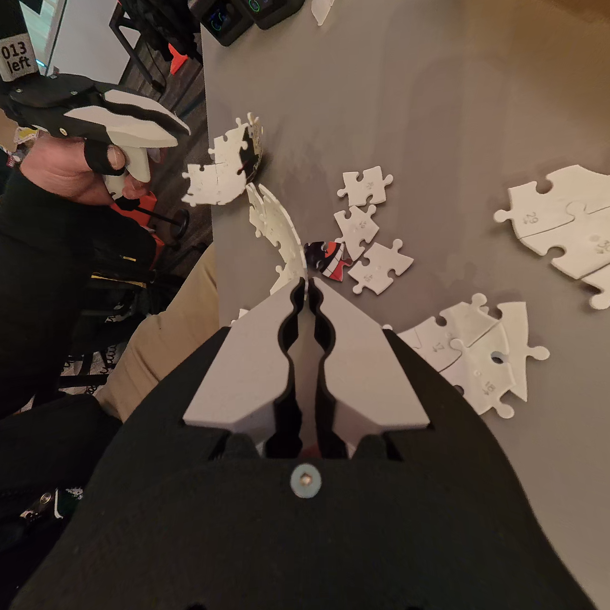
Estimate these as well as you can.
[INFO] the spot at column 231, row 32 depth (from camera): 351 mm.
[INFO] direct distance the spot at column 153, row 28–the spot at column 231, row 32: 1339 mm.
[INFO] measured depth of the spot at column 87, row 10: 3081 mm.
